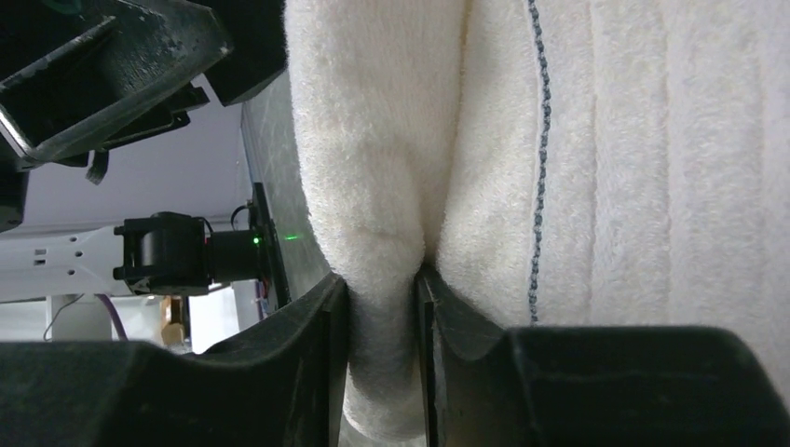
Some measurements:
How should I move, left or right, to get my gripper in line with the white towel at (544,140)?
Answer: right
